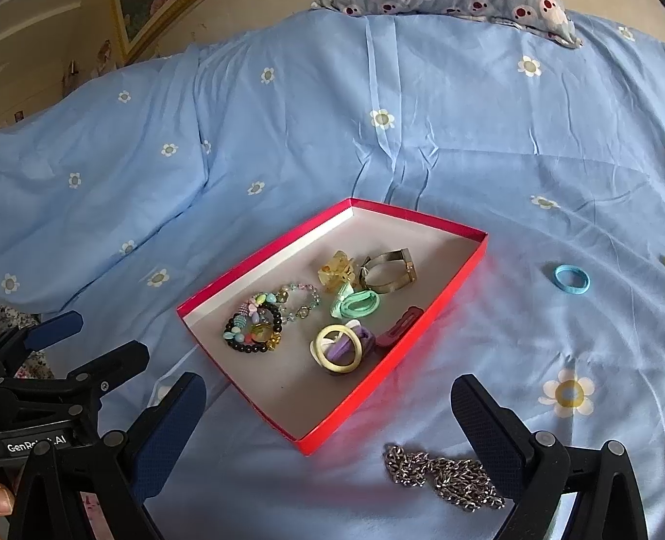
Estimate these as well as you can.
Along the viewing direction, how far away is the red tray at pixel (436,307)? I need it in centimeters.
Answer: 24.0 centimeters.
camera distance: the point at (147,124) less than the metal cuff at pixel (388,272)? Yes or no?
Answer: No.
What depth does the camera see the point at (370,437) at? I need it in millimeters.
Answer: Roughly 171 millimeters.
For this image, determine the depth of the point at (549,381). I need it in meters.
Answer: Roughly 0.166 meters from the viewpoint.
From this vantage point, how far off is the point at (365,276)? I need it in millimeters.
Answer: That's 311 millimeters.
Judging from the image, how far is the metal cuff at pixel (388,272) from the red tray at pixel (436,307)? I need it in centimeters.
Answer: Straight line: 8.5 centimeters.
